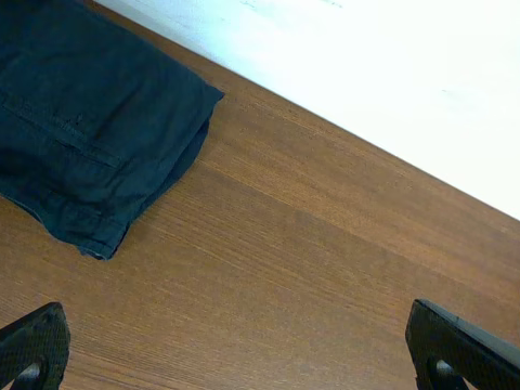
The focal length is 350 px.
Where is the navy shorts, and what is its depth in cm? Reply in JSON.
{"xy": [62, 119], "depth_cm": 36.9}
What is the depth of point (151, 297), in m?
0.398
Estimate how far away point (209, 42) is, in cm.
45.9
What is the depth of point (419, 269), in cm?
51.2
